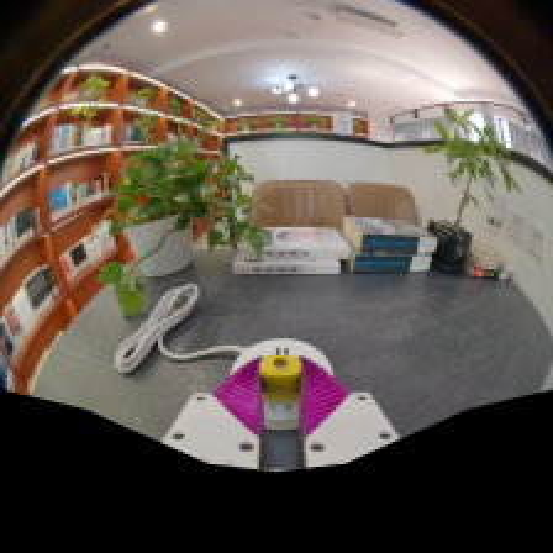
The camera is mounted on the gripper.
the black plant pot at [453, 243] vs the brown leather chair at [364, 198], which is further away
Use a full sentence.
Comparing how far the black plant pot at [453, 243] and the brown leather chair at [364, 198] are from the camera, the farther is the brown leather chair.
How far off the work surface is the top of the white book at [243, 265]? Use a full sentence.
The top of the white book at [243, 265] is 1.0 inches above the work surface.
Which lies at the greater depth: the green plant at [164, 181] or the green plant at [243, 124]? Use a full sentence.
Out of the green plant at [164, 181] and the green plant at [243, 124], the one further from the camera is the green plant at [243, 124].
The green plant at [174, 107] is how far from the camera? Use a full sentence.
Seen from the camera, the green plant at [174, 107] lies at a depth of 71.4 inches.
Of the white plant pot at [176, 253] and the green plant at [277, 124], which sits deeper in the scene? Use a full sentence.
Between the green plant at [277, 124] and the white plant pot at [176, 253], the one that lies farther from the camera is the green plant.
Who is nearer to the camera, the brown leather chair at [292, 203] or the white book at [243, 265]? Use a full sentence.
Of the white book at [243, 265] and the brown leather chair at [292, 203], the one nearer the lens is the white book.
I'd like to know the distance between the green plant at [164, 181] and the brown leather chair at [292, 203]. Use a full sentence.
The real-world distance between the green plant at [164, 181] and the brown leather chair at [292, 203] is approximately 24.8 inches.
